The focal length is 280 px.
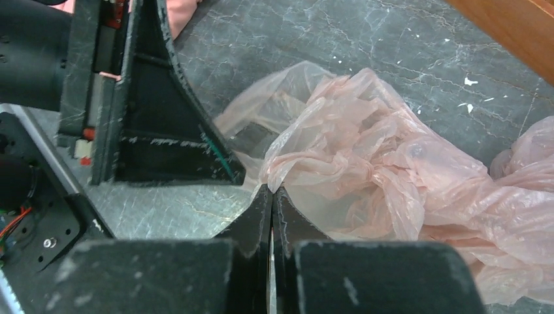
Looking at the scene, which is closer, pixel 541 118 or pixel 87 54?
pixel 87 54

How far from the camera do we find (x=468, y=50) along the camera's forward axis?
0.851ft

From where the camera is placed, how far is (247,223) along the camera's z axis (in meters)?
0.090

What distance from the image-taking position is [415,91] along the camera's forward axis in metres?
0.261

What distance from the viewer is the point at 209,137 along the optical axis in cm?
16.2

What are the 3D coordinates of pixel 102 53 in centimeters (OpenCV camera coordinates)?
(-8.5, -5.1, 13.8)

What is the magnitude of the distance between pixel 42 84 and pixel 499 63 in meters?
0.341

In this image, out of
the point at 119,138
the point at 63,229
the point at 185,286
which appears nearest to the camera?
the point at 185,286

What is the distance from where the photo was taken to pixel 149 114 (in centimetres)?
14.2

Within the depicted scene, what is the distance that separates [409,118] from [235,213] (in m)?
0.173

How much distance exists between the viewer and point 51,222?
0.299 meters

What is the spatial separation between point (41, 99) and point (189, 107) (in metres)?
0.077

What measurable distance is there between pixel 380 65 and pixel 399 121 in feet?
0.276

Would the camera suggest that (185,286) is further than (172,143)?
No

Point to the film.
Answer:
[366,150]

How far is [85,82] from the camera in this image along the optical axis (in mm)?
136

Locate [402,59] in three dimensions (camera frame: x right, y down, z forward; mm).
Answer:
(122, -95, 270)

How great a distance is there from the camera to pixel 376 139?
0.212 metres
